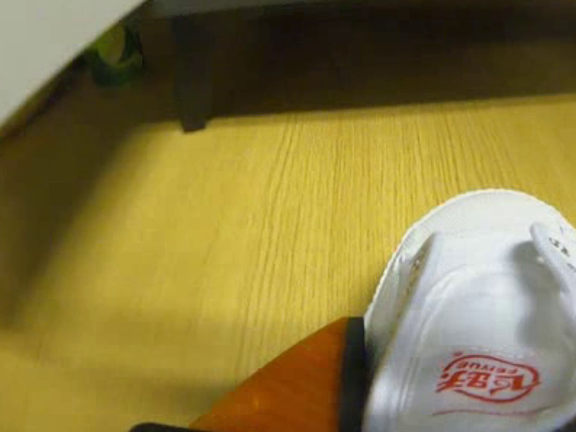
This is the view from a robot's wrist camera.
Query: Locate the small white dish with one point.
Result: This image doesn't seem to have a small white dish in it.
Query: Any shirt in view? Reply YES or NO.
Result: NO.
